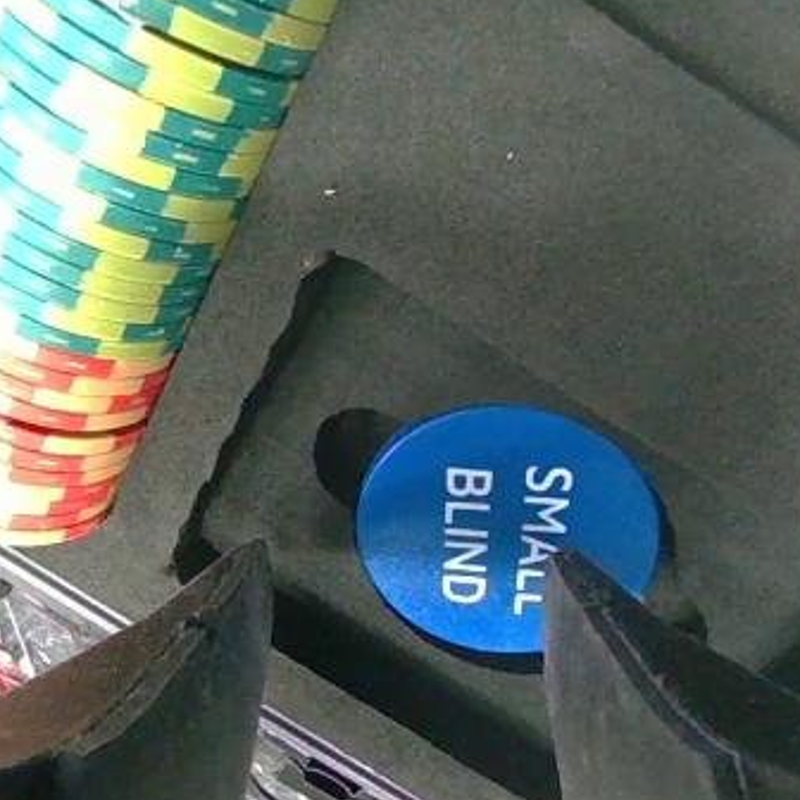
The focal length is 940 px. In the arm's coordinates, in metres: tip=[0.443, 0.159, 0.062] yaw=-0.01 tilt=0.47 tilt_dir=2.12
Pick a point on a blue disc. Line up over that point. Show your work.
Blue disc: pixel (484, 491)
Where the gripper would land: (410, 553)
Gap right in the picture ≈ 0.012 m
Gap up in the picture ≈ 0.013 m
Picture right, in the arm's axes = (cos(yaw), sin(yaw)) = (cos(-0.01), sin(-0.01)) = (1.000, -0.010)
Picture up, in the arm's axes = (-sin(yaw), cos(yaw)) = (0.010, 1.000)
Move = gap right × picture right + gap up × picture up = 0.012 × (1.000, -0.010) + 0.013 × (0.010, 1.000) = (0.012, 0.013) m
Goal = tip + move = (0.443, 0.159) + (0.012, 0.013) = (0.455, 0.172) m
Distance to move = √(0.012² + 0.013²) = 0.018 m
Lined up before moving (within 0.02 m)? 0.018 < 0.02, so yes
